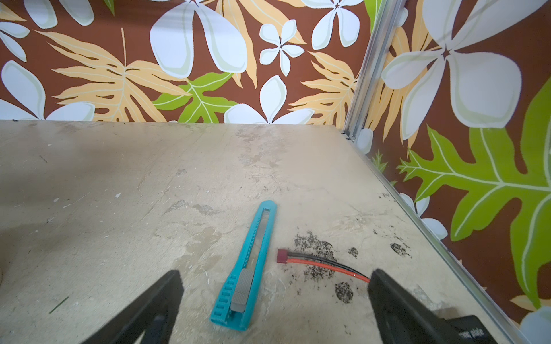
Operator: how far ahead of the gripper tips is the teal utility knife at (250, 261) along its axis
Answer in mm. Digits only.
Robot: 81
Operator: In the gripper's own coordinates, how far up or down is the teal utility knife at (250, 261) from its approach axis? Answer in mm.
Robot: 84 down
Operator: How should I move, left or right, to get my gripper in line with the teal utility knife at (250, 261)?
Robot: left
